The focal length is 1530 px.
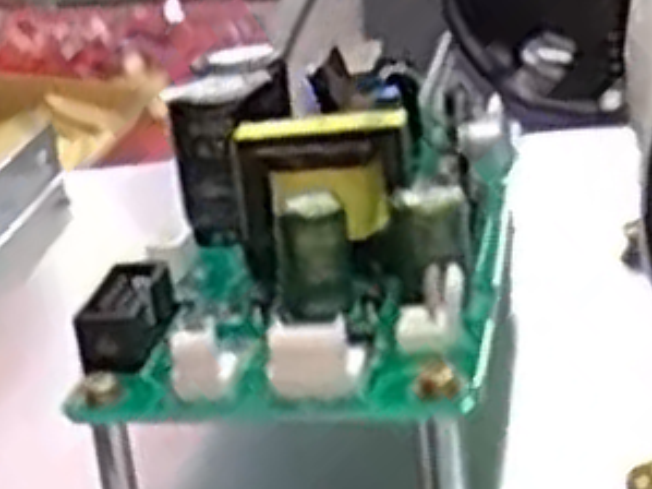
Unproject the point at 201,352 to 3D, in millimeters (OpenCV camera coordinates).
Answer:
(-16, 14, 199)

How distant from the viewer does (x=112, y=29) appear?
49.44 inches

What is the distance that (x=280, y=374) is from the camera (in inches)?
7.77

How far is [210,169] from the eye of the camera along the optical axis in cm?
25.0

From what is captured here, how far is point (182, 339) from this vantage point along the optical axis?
19.9 centimetres

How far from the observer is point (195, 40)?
1343 mm

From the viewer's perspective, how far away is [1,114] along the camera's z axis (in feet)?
3.23

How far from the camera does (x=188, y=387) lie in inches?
7.88

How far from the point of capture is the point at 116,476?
209 millimetres

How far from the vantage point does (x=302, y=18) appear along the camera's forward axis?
1.34m
